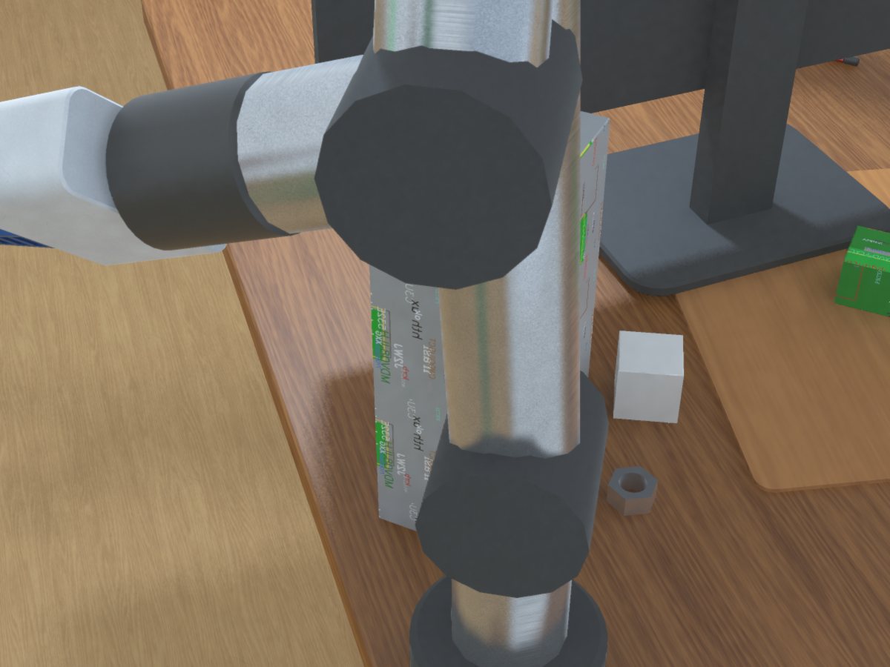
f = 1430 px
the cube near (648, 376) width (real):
4 cm
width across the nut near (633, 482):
3 cm
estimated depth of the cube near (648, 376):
86 cm
